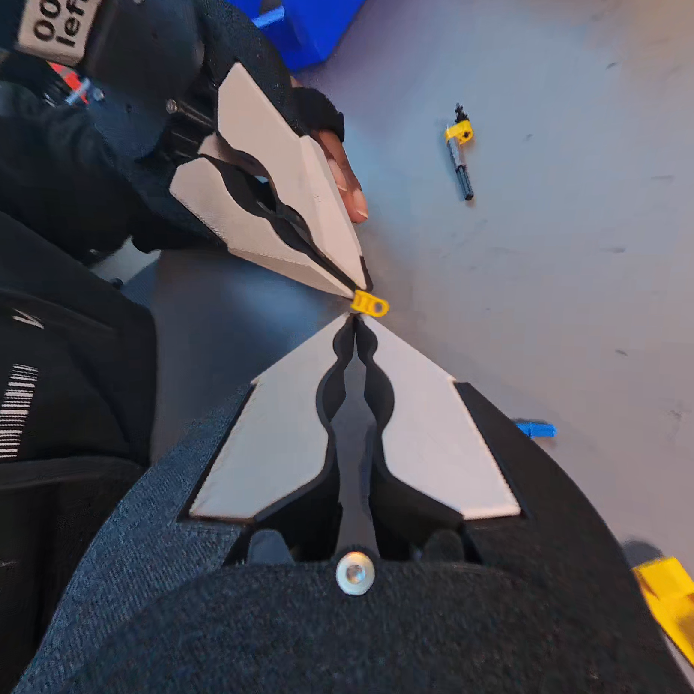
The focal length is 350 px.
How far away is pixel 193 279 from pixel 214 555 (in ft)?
0.923

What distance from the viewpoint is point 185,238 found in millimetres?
324

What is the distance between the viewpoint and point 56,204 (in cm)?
30.6

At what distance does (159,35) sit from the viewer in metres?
0.146

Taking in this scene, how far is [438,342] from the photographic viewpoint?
16.3 centimetres

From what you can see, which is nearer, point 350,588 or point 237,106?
point 350,588

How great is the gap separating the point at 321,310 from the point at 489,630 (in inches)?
7.04

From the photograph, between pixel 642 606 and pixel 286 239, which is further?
pixel 286 239

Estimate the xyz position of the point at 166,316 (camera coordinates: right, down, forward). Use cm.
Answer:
(-15.1, -2.6, 29.9)

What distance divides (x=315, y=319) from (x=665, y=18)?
0.235 m

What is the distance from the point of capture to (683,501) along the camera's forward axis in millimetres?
101

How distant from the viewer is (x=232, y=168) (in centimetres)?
16.3

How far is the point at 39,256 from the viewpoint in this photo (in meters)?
0.256

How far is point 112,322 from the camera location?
0.859 ft

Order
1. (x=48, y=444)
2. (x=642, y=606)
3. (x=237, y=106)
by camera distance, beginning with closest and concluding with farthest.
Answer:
(x=642, y=606), (x=237, y=106), (x=48, y=444)

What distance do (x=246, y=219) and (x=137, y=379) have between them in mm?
168

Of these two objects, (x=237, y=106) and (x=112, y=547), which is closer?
(x=112, y=547)

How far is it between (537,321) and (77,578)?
15.9 cm

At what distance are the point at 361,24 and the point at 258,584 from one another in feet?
1.434

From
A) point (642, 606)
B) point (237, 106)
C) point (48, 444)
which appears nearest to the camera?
point (642, 606)

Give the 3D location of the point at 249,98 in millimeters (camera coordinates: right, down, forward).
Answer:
(-39, -100, 141)

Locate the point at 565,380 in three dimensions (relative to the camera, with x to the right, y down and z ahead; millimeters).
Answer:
(85, 13, 130)

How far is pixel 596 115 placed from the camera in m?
0.166
